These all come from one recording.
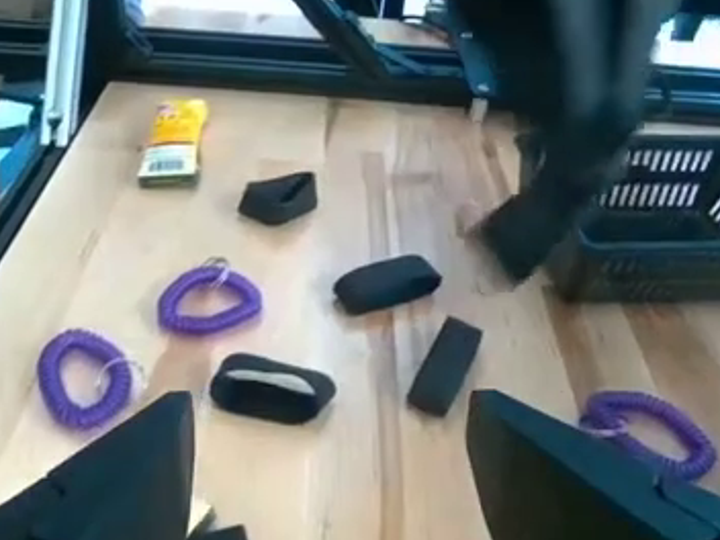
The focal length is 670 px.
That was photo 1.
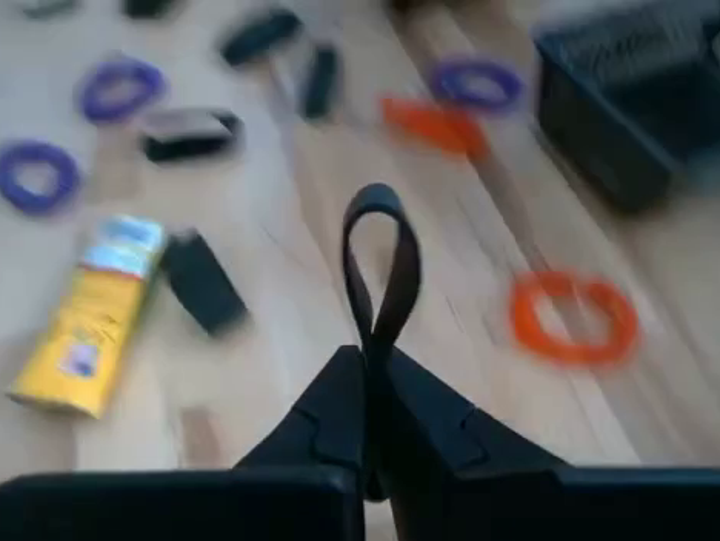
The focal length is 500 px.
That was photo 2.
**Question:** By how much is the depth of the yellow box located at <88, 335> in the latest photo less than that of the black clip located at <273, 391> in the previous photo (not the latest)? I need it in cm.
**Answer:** 9.4

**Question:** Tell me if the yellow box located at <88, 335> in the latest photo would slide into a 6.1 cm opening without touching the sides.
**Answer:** Yes.

